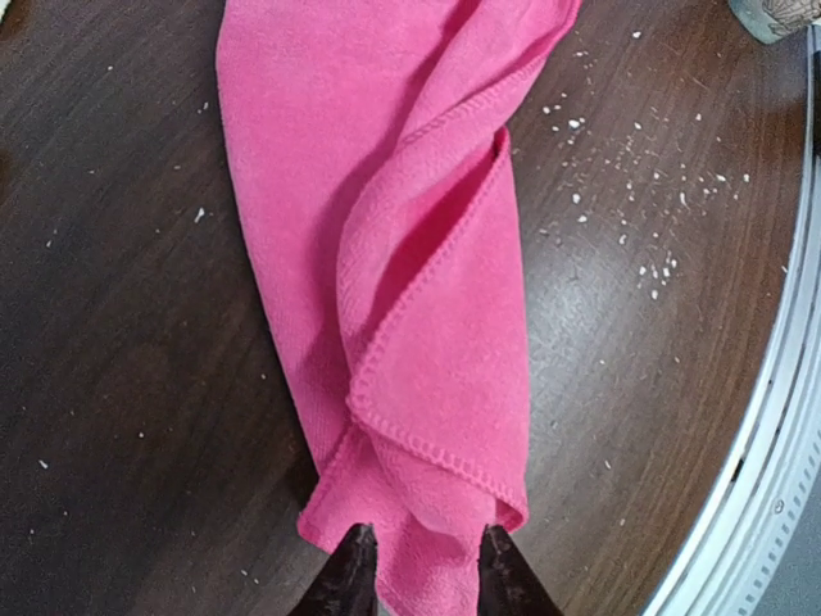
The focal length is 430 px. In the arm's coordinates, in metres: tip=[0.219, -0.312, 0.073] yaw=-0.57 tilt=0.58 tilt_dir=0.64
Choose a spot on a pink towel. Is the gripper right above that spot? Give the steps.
Pink towel: at (368, 108)
Spot straight below the gripper: (400, 502)
Offset right in the picture ≈ -0.011 m
Offset up in the picture ≈ 0.140 m
Picture right, in the arm's axes = (cos(yaw), sin(yaw)) = (cos(-0.57), sin(-0.57)) = (0.842, -0.540)
Picture up, in the arm's axes = (-sin(yaw), cos(yaw)) = (0.540, 0.842)
Move = offset right · picture right + offset up · picture up = -0.011 · (0.842, -0.540) + 0.140 · (0.540, 0.842) = (0.066, 0.124) m
New position = tip + move = (0.219, -0.312) + (0.066, 0.124) = (0.285, -0.188) m
Length of the move = √(0.066² + 0.124²) = 0.140 m
Lined up (within 0.02 m)? 0.140 ≥ 0.02, so no
